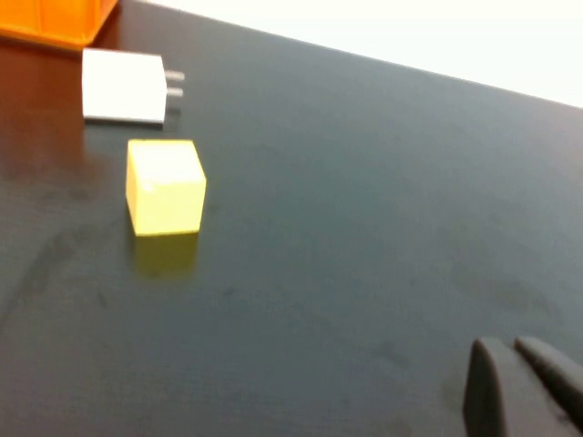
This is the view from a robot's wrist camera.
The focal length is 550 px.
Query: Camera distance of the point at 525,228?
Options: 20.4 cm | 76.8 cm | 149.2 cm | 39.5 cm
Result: 39.5 cm
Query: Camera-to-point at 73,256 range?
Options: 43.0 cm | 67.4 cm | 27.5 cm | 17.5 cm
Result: 27.5 cm
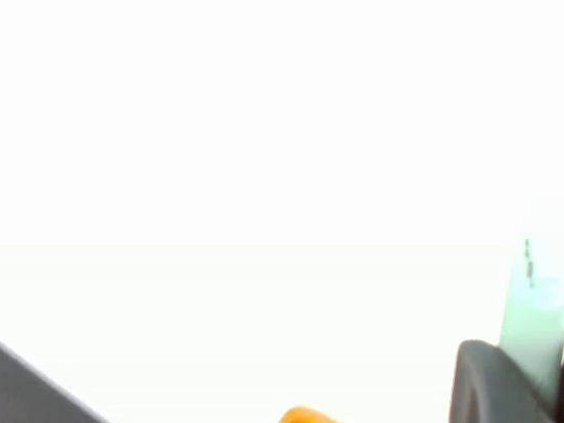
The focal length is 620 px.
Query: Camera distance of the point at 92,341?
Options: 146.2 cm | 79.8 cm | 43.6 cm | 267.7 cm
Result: 43.6 cm
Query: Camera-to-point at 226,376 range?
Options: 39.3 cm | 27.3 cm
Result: 39.3 cm
